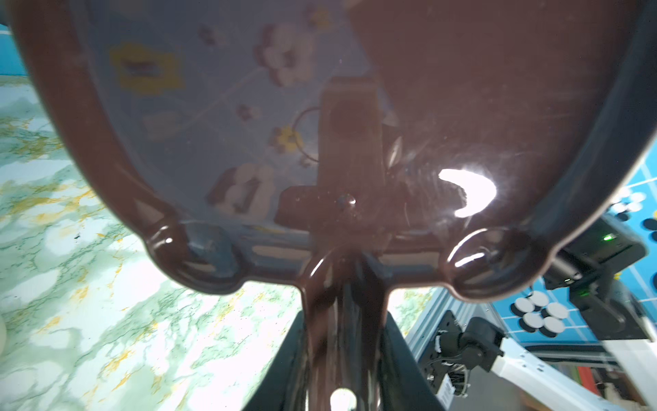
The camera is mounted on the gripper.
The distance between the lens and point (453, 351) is 51.7 cm.
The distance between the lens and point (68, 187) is 32.2 cm.
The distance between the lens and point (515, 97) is 6.1 cm.
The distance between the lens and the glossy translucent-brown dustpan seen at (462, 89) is 6.1 cm.
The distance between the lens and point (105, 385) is 27.4 cm.
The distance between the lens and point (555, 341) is 66.2 cm.
